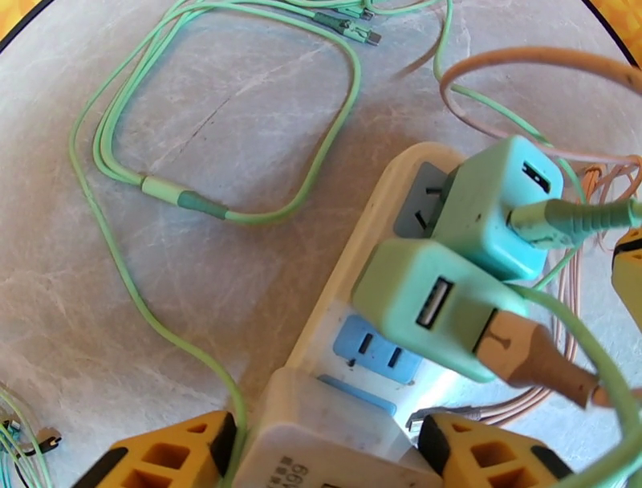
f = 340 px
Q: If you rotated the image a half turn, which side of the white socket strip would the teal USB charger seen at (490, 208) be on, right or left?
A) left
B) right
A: A) left
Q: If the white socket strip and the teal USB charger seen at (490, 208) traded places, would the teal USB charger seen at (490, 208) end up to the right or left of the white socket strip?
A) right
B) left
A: B) left
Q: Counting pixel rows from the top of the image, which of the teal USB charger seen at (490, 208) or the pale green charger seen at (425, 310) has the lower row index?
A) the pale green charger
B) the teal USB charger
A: B) the teal USB charger
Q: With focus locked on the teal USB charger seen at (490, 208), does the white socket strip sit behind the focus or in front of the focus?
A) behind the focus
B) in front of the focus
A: A) behind the focus
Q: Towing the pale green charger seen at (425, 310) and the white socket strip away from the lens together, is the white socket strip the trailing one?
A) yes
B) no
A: B) no
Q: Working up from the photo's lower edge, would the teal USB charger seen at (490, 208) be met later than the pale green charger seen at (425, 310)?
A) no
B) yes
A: B) yes
